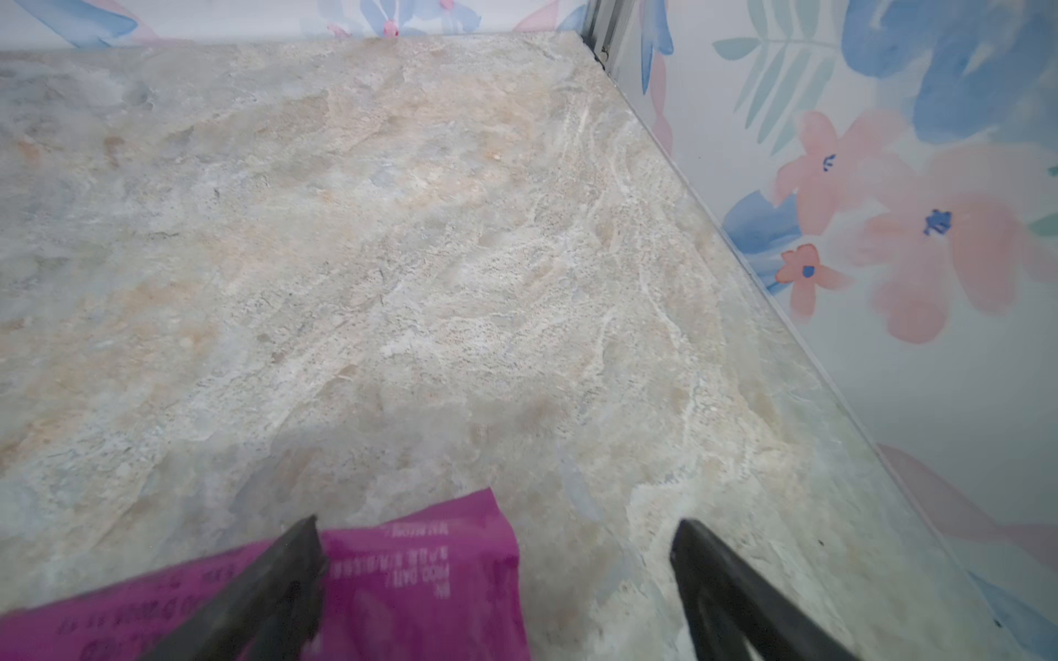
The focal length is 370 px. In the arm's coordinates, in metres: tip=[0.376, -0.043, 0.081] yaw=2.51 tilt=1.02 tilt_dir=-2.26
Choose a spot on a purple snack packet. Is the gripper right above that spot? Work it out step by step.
Purple snack packet: at (420, 586)
Going straight down, the gripper lands at: (491, 555)
Error right in the image ≈ -0.022 m
Error up in the image ≈ -0.009 m
Image right, in the arm's axes = (cos(yaw), sin(yaw)) = (cos(2.51), sin(2.51)) = (-0.807, 0.590)
Image up, in the arm's axes = (-sin(yaw), cos(yaw)) = (-0.590, -0.807)
Move = error right × image right + error up × image up = -0.022 × (-0.807, 0.590) + (-0.009) × (-0.590, -0.807) = (0.023, -0.006) m
New position = tip + move = (0.376, -0.043) + (0.023, -0.006) = (0.399, -0.049) m
Length of the move = √(0.023² + (-0.006)²) = 0.024 m
Lined up (within 0.02 m)? 0.024 ≥ 0.02, so no
